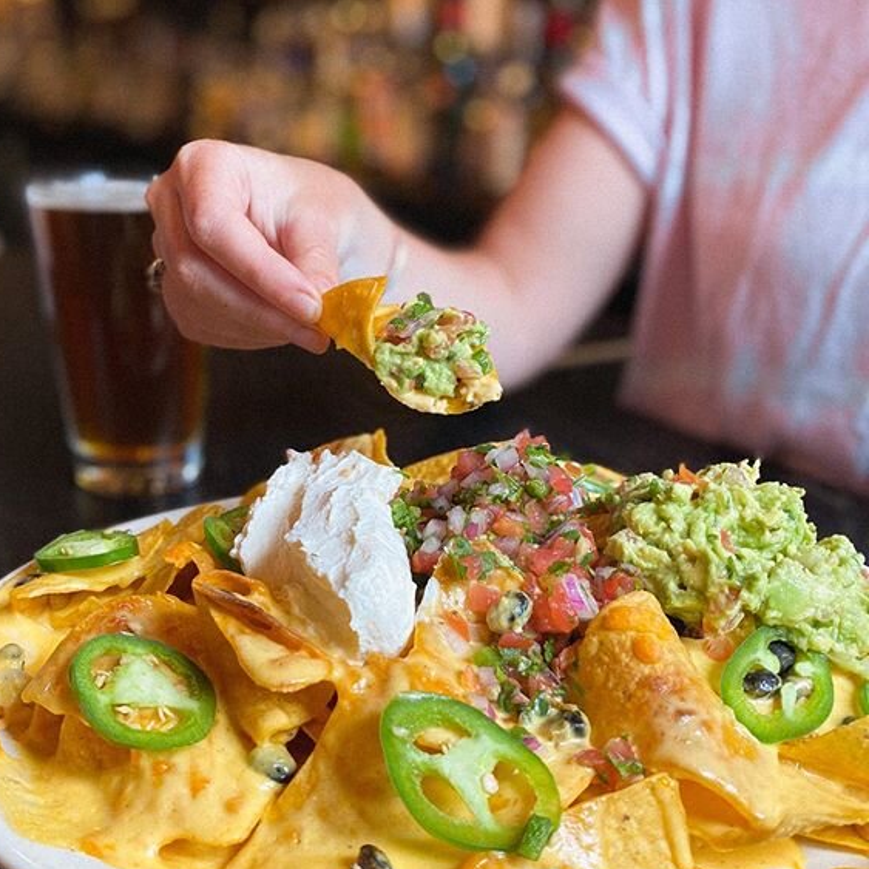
depth of the pint glass of beer: 84.2 cm
pixel (667,533) camera depth: 60.5 cm
shallower of pixel (165,706) and pixel (644,363): Pixel (165,706)
pixel (653,581) observed depth: 60.4 cm
